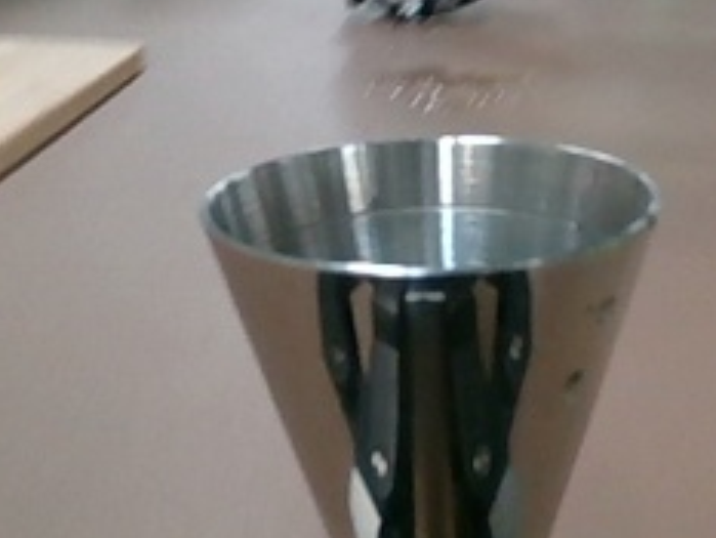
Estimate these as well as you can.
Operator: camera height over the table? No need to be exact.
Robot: The camera is at 16 cm.
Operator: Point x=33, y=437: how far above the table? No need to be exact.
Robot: Its height is 0 cm.
